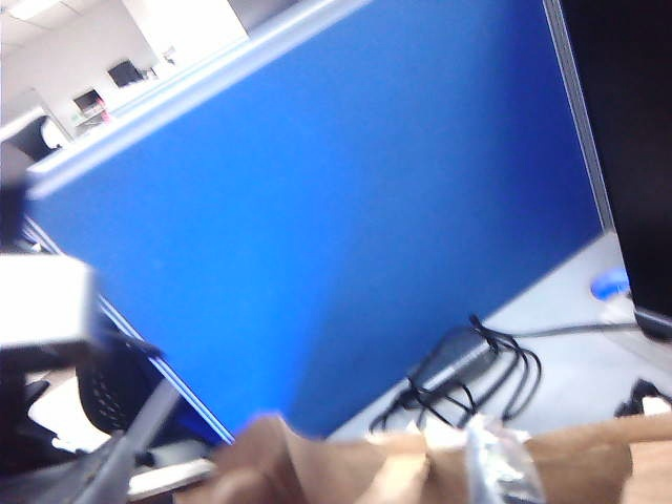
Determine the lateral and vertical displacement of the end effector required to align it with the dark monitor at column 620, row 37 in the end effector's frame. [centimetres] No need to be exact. Move the gripper 16 cm to the right and 4 cm up.
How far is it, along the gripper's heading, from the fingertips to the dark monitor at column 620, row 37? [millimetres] Roughly 235 mm ahead of the tips.
